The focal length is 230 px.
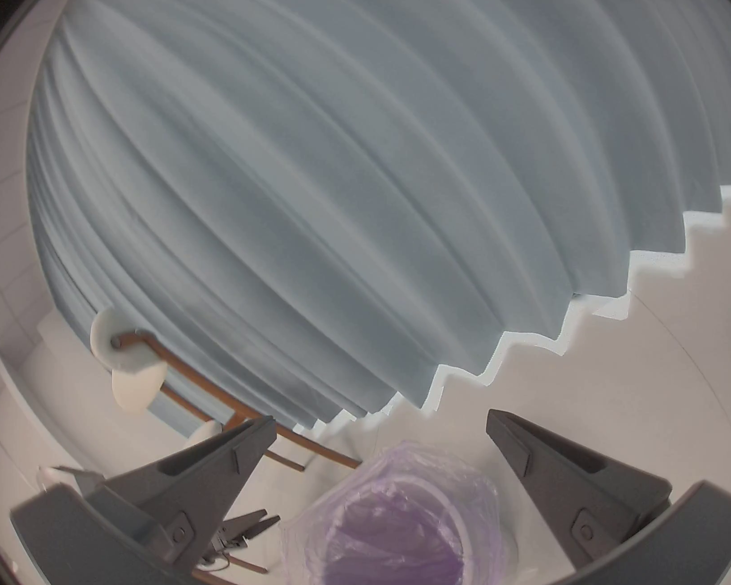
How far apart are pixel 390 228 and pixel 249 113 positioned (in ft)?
1.059

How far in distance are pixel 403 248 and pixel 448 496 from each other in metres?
0.378

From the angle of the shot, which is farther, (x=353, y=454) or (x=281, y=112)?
(x=353, y=454)

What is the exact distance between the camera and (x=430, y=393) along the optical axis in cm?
60.1

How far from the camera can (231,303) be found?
543mm

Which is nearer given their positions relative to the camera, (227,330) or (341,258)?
(341,258)

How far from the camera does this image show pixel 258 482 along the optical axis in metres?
0.886

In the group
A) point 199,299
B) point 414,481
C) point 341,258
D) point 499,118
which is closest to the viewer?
point 414,481

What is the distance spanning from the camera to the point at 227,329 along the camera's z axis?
26.47 inches

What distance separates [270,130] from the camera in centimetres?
33.2

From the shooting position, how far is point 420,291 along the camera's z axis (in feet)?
1.407

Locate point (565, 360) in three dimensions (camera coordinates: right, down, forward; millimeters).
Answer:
(415, 139, 365)

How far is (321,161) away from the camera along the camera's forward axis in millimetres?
367

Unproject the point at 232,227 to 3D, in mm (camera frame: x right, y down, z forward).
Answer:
(-273, -134, 434)

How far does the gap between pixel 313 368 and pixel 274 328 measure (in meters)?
0.153

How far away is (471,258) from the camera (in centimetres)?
42.7

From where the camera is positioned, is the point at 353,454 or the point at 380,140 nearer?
the point at 380,140

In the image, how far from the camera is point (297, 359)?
60.2 centimetres

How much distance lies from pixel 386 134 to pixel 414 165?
6.7cm

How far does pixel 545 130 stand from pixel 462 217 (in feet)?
0.633

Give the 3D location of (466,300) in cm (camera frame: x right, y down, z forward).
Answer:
(21.9, 1.5, 47.2)

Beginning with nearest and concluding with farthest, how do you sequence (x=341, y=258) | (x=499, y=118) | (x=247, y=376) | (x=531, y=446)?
(x=531, y=446) < (x=499, y=118) < (x=341, y=258) < (x=247, y=376)

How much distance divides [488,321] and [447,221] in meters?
0.262
